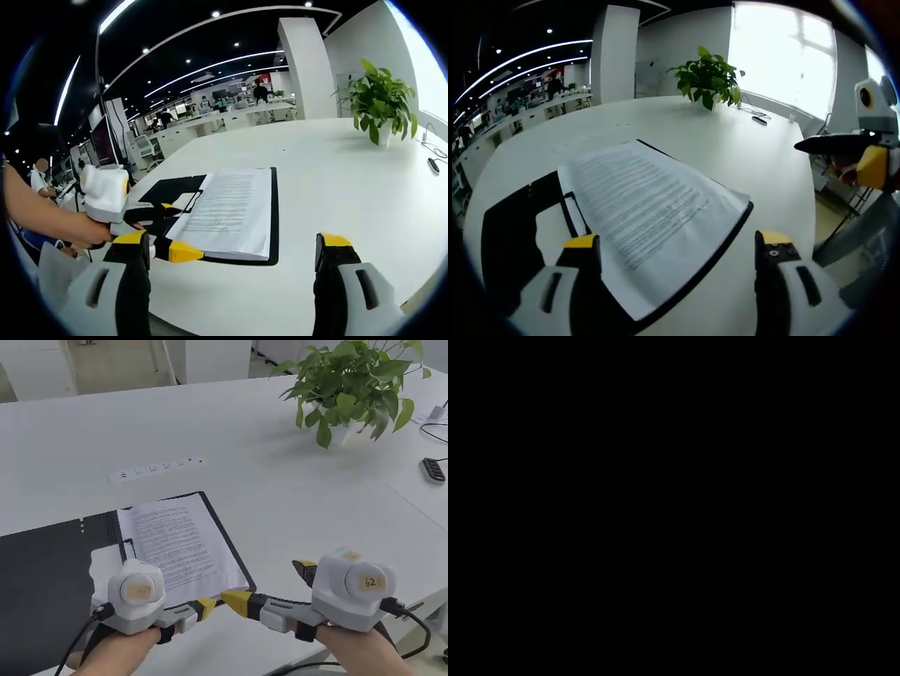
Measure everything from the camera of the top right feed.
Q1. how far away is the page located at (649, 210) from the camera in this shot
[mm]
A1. 179

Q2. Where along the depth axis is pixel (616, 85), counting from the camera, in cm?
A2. 229.7

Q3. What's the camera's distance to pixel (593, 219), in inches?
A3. 6.2

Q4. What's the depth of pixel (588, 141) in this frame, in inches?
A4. 14.4

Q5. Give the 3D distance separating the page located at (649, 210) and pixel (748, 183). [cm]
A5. 19.5

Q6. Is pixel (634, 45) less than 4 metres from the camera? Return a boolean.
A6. True

